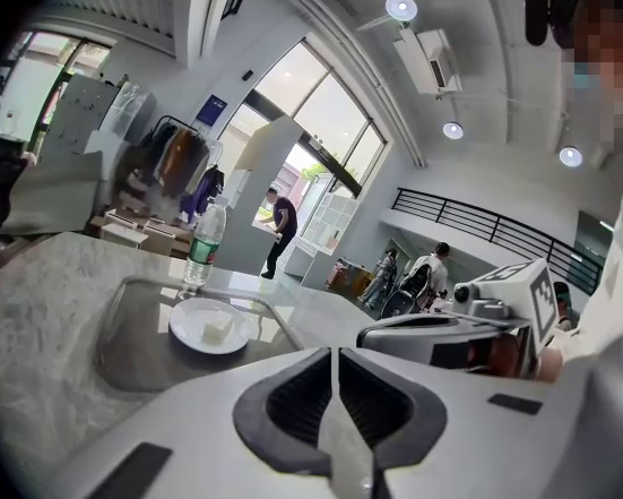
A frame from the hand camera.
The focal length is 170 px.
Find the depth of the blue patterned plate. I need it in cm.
I can't see the blue patterned plate here.
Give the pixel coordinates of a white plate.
(190, 320)
